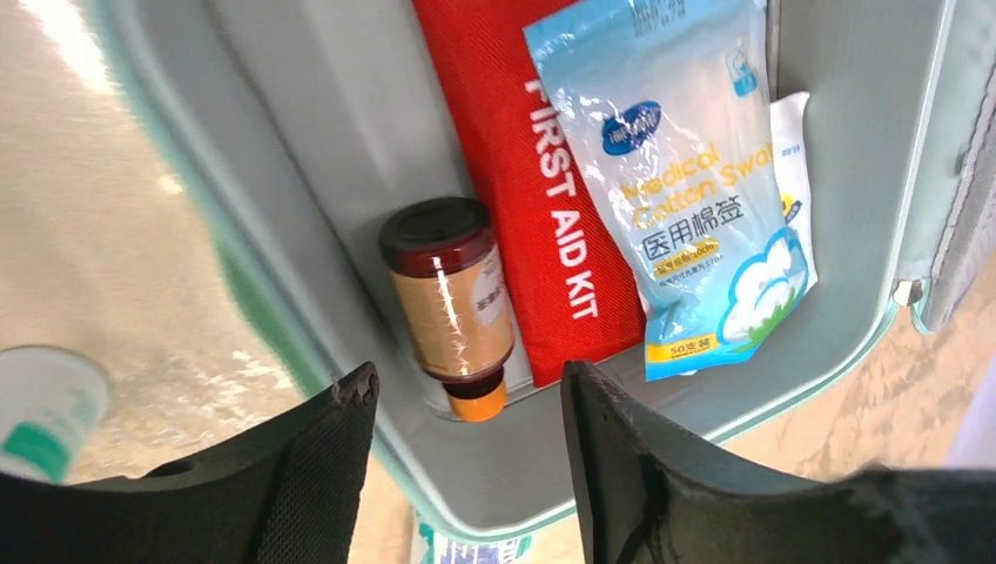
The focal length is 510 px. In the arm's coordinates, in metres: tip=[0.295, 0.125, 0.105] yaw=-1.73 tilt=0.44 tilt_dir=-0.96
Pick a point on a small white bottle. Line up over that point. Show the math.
Small white bottle: pixel (53, 382)
Going straight down, the gripper lands at: (444, 297)
Gap right in the image ≈ -0.147 m
Gap up in the image ≈ -0.035 m
Image right, in the arm's axes = (cos(yaw), sin(yaw)) = (cos(-1.73), sin(-1.73)) = (-0.159, -0.987)
Image up, in the arm's axes = (-sin(yaw), cos(yaw)) = (0.987, -0.159)
Move = gap right × image right + gap up × image up = -0.147 × (-0.159, -0.987) + (-0.035) × (0.987, -0.159) = (-0.011, 0.151) m
New position = tip + move = (0.295, 0.125) + (-0.011, 0.151) = (0.284, 0.276) m
Distance to move = √((-0.011)² + 0.151²) = 0.151 m
Already lined up (within 0.02 m)? 0.151 ≥ 0.02, so no
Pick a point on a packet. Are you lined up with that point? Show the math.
Packet: pixel (648, 65)
Going straight down, the gripper lands at: (444, 297)
Gap right in the image ≈ 0.082 m
Gap up in the image ≈ 0.074 m
Image right, in the arm's axes = (cos(yaw), sin(yaw)) = (cos(-1.73), sin(-1.73)) = (-0.159, -0.987)
Image up, in the arm's axes = (-sin(yaw), cos(yaw)) = (0.987, -0.159)
Move = gap right × image right + gap up × image up = 0.082 × (-0.159, -0.987) + 0.074 × (0.987, -0.159) = (0.060, -0.093) m
New position = tip + move = (0.295, 0.125) + (0.060, -0.093) = (0.355, 0.032) m
Distance to move = √(0.060² + (-0.093)²) = 0.111 m
Lined up (within 0.02 m)? 0.111 ≥ 0.02, so no
